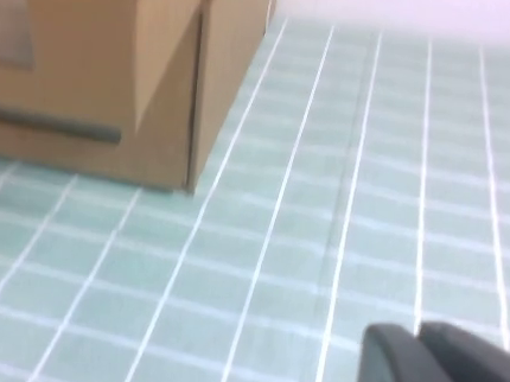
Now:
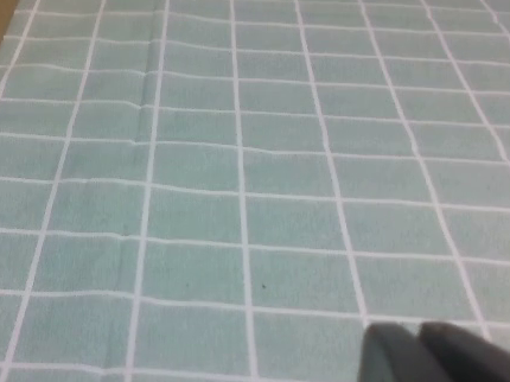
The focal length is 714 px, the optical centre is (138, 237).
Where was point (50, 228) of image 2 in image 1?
[234, 363]
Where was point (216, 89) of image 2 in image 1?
[400, 243]
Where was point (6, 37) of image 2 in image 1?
[208, 162]
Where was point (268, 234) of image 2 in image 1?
out of view
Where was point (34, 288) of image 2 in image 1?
out of view
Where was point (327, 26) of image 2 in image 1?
out of view
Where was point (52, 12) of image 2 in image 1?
[252, 140]
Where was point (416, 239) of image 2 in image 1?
out of view
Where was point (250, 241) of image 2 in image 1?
out of view
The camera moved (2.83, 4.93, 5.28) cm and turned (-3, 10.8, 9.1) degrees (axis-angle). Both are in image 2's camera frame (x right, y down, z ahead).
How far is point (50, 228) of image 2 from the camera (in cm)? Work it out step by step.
Match in image 1: (234, 363)
Lens distortion: small
With the camera's turn undone = (234, 363) rotated by (3, -10.8, -9.1) degrees = (115, 318)
Parallax in y = 318 - 228 = 90 px
Pixels from centre = 318 - 237 = 81 px
Depth = (focal length * move down - pixels from centre * move ahead) / parallax = (714 * 4.93 - 81 * 5.28) / 90 = (3520.02 - 427.68) / 90 = 3092.34 / 90 = 34.4 cm
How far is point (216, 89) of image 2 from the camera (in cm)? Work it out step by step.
Match in image 1: (400, 243)
Lens distortion: small
With the camera's turn undone = (400, 243) rotated by (3, -10.8, -9.1) degrees = (251, 177)
Parallax in y = 177 - 89 = 88 px
Pixels from centre = 177 - 237 = -60 px
Depth = (focal length * move down - pixels from centre * move ahead) / parallax = (714 * 4.93 - (-60) * 5.28) / 88 = (3520.02 - (-316.8)) / 88 = 3836.82 / 88 = 43.6 cm
